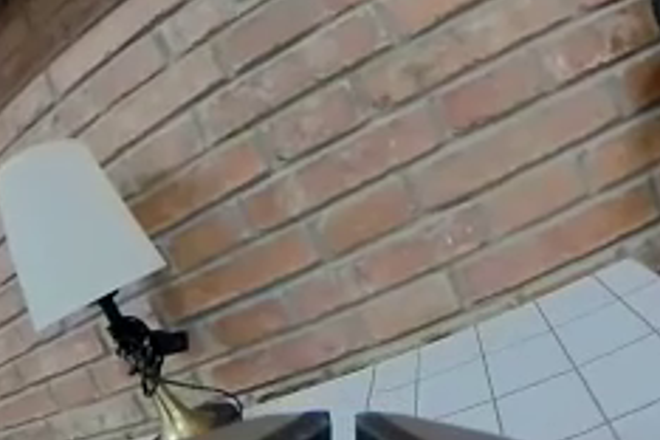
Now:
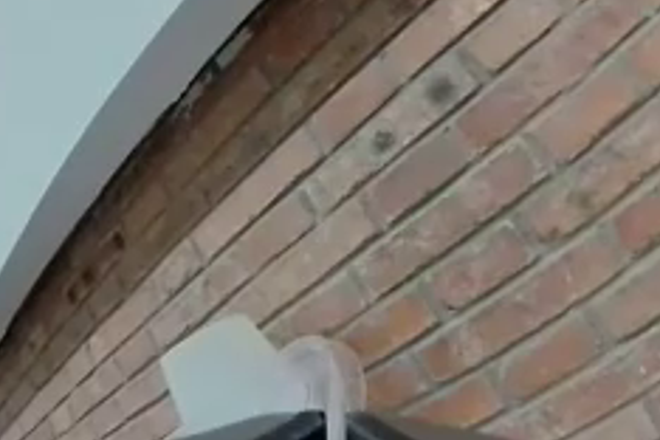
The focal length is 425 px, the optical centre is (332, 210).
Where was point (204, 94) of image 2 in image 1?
out of view
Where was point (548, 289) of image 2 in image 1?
[372, 151]
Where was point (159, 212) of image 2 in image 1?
[19, 46]
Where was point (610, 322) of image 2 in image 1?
[425, 191]
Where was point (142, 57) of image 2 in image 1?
out of view
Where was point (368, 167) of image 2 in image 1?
[225, 15]
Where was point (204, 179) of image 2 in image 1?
[68, 13]
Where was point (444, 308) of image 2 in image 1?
[275, 158]
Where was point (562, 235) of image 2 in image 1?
[393, 103]
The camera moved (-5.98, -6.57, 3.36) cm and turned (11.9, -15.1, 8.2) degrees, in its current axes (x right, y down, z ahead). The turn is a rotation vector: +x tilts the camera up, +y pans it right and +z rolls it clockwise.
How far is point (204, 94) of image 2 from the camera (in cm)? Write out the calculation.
Same point in image 1: out of view, so can't triangulate
Estimated depth ~ 59.0 cm
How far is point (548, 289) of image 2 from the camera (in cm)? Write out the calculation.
Same point in image 1: (372, 151)
Lens distortion: too large to triangulate
Estimated depth ~ 40.3 cm
